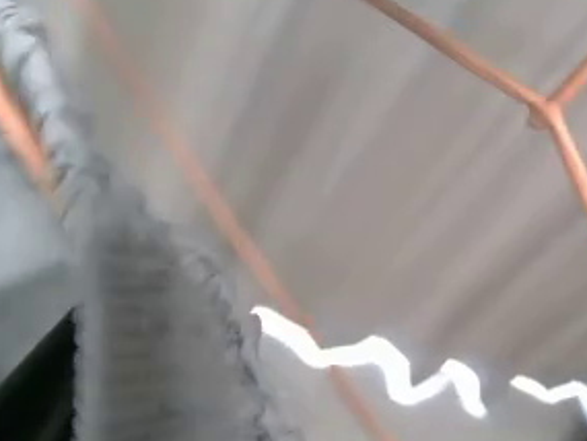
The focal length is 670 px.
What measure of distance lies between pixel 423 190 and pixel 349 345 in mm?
450

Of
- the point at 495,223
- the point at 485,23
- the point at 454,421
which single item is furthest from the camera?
the point at 454,421

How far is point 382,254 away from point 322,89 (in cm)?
36.6

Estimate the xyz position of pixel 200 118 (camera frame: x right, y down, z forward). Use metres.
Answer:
(-0.117, -0.133, 0.921)

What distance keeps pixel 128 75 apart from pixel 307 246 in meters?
0.399

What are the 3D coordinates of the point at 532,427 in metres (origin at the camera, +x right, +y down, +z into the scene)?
(0.579, 0.500, 1.538)

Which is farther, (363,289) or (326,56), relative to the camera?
(363,289)

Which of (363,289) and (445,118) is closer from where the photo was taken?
(445,118)

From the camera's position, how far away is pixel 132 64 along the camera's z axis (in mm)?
873

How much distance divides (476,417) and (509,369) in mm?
136

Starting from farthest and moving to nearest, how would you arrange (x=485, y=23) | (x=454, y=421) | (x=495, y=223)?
(x=454, y=421)
(x=495, y=223)
(x=485, y=23)

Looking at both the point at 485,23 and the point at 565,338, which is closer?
the point at 485,23

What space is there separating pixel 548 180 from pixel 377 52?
0.383 metres

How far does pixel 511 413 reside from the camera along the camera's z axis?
1.537 m

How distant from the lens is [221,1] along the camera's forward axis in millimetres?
810

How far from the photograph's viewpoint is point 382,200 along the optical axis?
106.2 centimetres

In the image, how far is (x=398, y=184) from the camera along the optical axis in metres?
1.036

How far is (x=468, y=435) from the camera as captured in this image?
4.736 ft

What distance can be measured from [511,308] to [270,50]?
2.419 feet

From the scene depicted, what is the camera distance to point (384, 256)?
3.816 ft

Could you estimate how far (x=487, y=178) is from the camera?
103.2 centimetres

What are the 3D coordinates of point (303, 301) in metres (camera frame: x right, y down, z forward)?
(0.023, 0.151, 1.249)

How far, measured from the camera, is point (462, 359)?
1.432 meters
